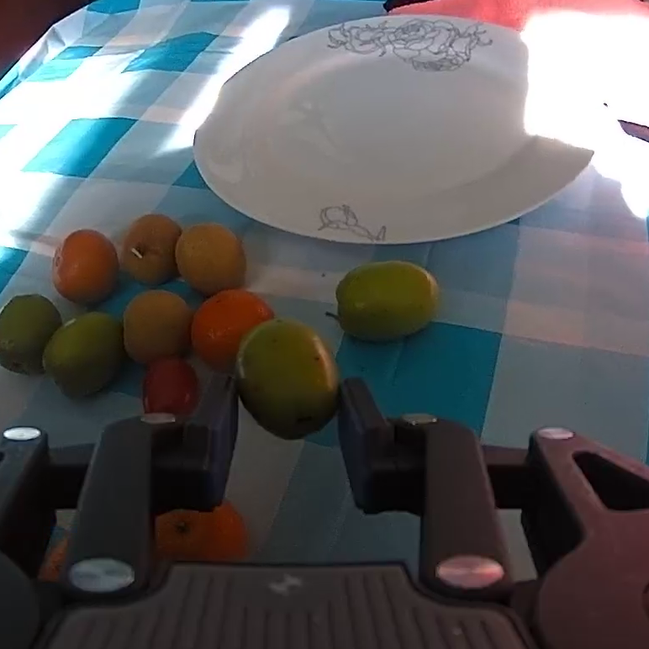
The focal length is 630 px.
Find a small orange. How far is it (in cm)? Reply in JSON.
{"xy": [229, 314], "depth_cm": 21.7}
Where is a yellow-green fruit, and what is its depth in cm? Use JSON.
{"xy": [387, 299], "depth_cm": 21.0}
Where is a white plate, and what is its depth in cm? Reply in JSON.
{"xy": [383, 128], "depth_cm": 31.2}
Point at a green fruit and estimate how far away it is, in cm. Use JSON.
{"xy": [23, 325], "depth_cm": 23.4}
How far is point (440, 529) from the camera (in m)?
0.066
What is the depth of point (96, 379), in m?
0.223
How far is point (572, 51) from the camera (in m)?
0.310
